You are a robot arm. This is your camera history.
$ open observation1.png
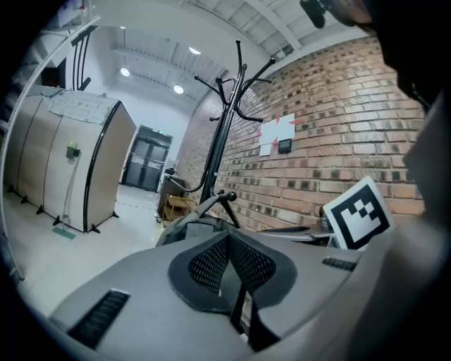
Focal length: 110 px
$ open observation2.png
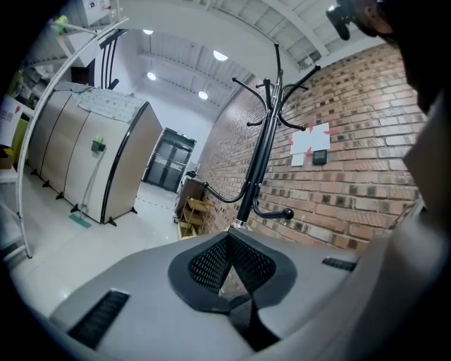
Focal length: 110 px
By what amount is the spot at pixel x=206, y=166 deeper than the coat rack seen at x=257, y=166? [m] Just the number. 2.826
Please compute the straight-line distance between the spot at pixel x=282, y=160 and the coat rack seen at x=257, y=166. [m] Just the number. 0.604
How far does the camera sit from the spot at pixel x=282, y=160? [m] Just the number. 0.770
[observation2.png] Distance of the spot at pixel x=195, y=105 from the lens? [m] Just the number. 4.810
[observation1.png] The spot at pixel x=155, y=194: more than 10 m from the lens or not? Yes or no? no
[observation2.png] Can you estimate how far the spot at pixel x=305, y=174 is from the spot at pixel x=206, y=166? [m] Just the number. 2.792
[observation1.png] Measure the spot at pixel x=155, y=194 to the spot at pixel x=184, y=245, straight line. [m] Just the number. 5.129
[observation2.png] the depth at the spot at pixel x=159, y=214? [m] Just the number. 2.184
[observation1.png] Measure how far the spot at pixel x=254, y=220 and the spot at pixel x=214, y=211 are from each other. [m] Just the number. 0.538
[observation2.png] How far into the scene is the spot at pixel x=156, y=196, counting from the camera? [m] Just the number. 3.271
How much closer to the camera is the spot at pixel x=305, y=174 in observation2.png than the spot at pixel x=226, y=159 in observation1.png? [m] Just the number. 0.584
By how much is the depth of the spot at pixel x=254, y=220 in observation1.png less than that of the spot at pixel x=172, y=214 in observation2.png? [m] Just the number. 1.786
